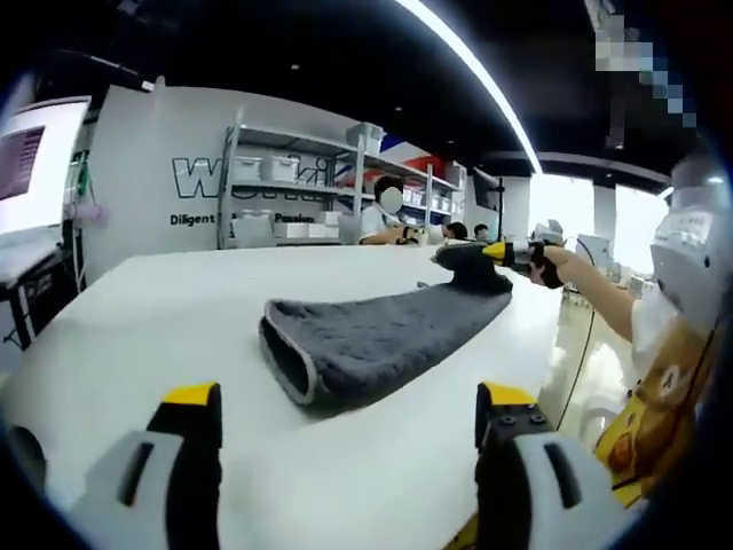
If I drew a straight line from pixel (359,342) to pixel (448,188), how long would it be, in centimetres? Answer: 455.4 cm
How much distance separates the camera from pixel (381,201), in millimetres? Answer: 1881 mm
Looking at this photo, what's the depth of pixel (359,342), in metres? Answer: 0.257 m
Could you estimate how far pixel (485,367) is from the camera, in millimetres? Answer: 241 mm
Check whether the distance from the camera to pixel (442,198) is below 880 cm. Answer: yep
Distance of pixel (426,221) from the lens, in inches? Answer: 147.4 in
